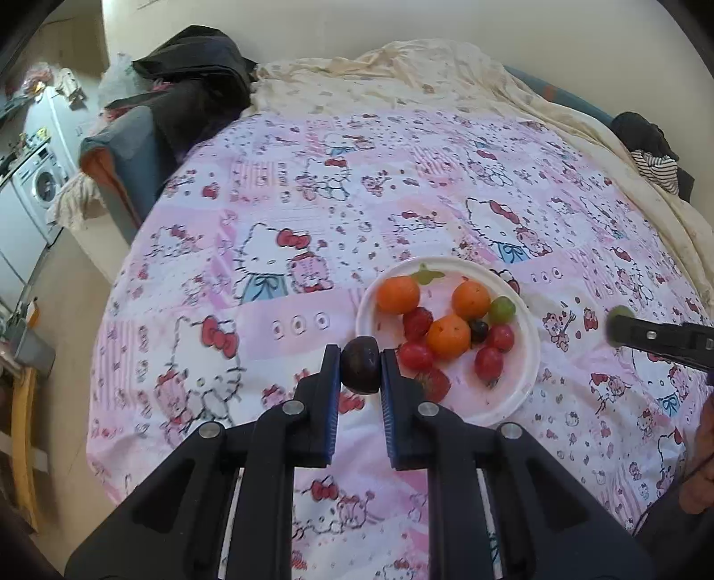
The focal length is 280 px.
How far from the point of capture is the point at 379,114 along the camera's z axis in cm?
67.2

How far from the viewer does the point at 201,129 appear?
64.7 centimetres

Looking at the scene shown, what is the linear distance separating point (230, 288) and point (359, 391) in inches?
8.52

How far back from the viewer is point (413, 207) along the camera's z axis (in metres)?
0.395

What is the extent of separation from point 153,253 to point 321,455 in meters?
0.334

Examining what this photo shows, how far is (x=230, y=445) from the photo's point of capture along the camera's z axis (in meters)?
0.063

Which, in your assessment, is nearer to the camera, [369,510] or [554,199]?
[369,510]

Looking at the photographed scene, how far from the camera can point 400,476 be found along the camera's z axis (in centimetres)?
18.6

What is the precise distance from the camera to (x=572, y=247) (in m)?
0.336

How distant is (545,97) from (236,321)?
1.363m

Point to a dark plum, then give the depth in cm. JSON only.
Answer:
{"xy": [360, 370], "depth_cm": 10.9}

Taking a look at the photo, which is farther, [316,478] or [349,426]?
[349,426]

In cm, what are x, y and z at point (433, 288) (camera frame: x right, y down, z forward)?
(8.8, 0.3, 31.3)

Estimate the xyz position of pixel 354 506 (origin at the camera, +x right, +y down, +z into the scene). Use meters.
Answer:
(-0.004, 0.174, 0.167)

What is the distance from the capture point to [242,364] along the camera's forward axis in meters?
0.232

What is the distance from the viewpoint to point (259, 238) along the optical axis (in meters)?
0.335

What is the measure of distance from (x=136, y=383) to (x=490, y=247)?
0.455m

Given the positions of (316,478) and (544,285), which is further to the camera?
(544,285)

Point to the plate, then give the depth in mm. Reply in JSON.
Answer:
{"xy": [513, 402], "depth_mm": 212}
